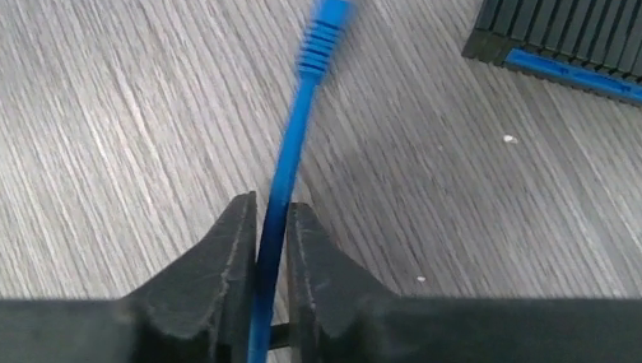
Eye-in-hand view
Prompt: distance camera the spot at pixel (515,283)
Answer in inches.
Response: 6.1 in

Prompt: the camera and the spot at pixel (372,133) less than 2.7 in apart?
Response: no

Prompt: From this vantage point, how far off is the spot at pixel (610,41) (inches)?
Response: 5.0 in

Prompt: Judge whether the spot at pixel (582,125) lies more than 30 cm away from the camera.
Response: no

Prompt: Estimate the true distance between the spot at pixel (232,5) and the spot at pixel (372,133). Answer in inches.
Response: 2.3 in

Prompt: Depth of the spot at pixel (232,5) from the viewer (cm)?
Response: 16.8 cm

